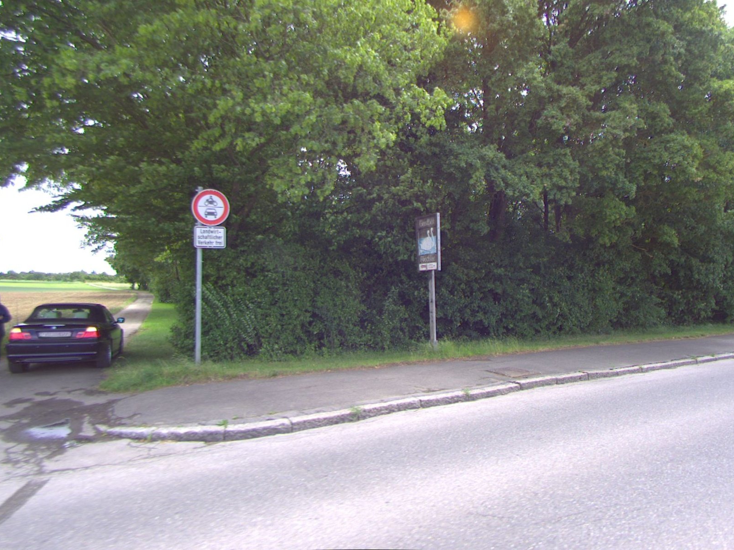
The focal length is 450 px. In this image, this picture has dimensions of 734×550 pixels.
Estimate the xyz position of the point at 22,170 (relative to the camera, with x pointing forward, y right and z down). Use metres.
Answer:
(12.92, -9.82, -2.85)

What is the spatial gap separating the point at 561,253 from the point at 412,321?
17.0ft

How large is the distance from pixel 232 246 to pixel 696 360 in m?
10.5

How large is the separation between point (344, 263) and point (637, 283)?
1173 cm

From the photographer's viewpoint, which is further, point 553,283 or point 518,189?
point 553,283

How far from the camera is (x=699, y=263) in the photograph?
16070 millimetres

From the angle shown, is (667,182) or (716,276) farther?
(716,276)

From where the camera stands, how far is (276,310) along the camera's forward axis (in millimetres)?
10609

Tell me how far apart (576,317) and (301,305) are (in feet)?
29.8

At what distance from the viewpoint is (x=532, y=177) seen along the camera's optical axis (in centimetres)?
1027

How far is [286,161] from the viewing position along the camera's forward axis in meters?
6.67

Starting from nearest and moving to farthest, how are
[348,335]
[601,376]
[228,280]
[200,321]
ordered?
1. [601,376]
2. [200,321]
3. [228,280]
4. [348,335]

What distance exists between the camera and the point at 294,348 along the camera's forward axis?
426 inches

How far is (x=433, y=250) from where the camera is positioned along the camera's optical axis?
9287mm

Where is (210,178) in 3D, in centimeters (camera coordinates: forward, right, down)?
(962, -333, -196)

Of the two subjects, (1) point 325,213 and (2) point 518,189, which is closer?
(2) point 518,189

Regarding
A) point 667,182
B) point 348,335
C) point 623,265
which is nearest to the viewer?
point 348,335

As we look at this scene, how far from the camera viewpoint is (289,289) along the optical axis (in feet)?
35.4

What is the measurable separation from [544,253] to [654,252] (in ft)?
14.6

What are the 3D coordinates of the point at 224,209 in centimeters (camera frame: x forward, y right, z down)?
(773, -244, -107)

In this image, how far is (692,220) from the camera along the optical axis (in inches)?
608

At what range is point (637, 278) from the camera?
17.0 m

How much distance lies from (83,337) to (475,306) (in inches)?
400
